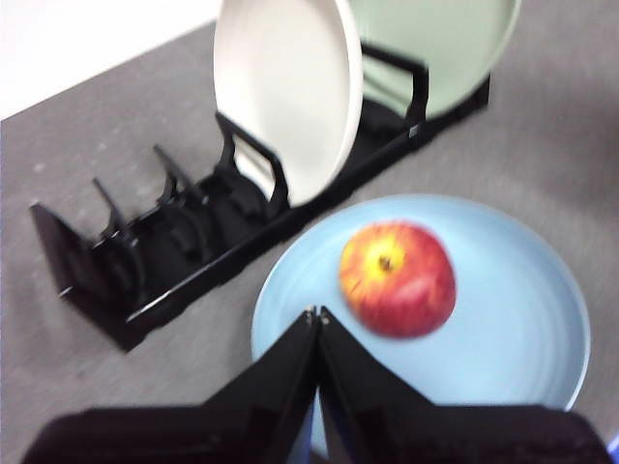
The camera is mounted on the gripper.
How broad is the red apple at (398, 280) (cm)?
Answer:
roughly 6.7 cm
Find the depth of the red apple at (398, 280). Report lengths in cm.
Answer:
It's about 24.7 cm away.
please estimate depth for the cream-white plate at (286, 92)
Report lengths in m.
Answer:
About 0.372 m from the camera.
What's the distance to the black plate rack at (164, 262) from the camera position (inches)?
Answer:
That's 14.0 in.
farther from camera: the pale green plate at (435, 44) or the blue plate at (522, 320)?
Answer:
The pale green plate is the farther one.
